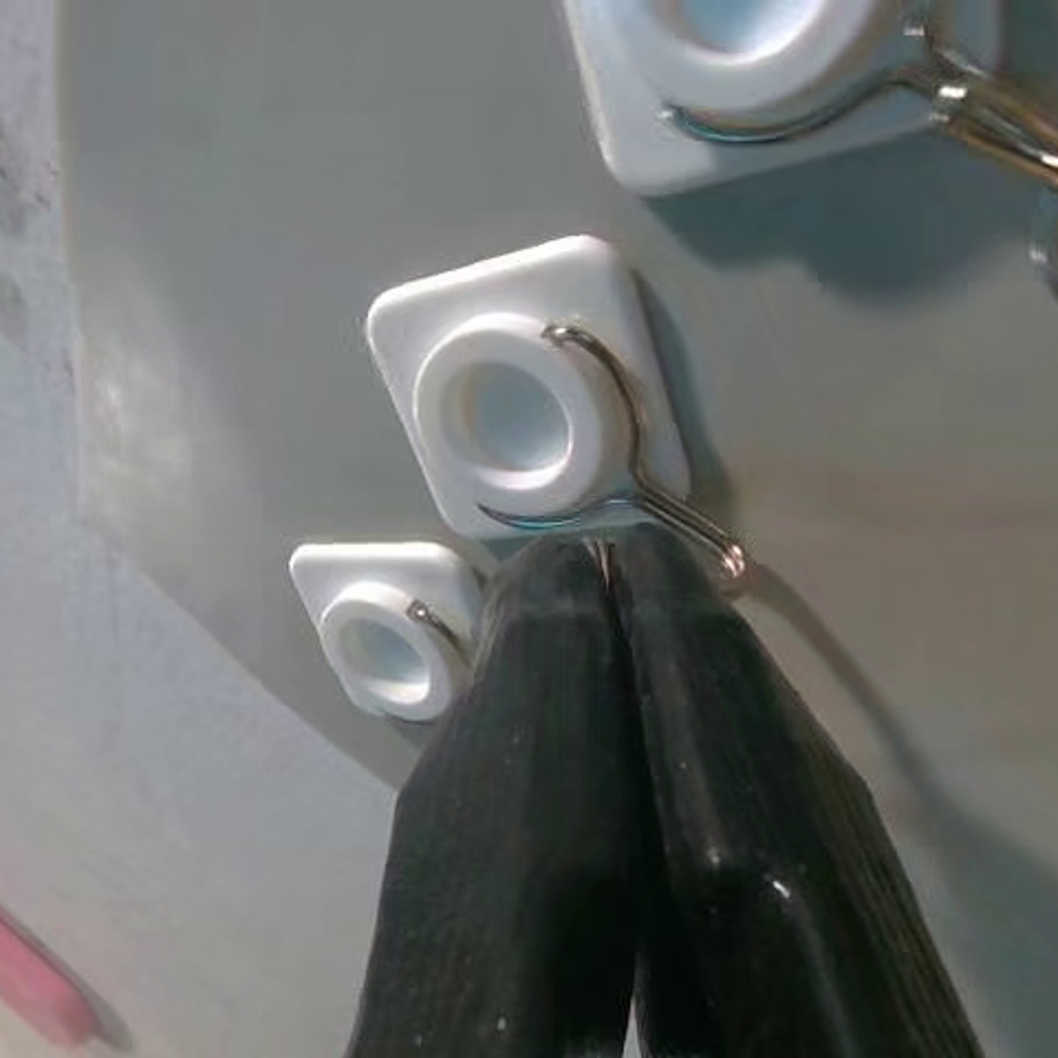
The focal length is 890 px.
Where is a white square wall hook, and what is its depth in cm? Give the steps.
Pixel: (512, 417)
Edges: (487, 260), (559, 512)
Size in pixels = sqrt((559 - 487)^2 + (512 - 260)^2) = 262 px
True size: about 3.7 cm
Depth = focal length * true size / size in pixels = 890 * 3.7 / 262 = 12.6 cm
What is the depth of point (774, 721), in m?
0.07
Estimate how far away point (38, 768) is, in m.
0.36
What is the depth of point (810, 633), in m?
0.12
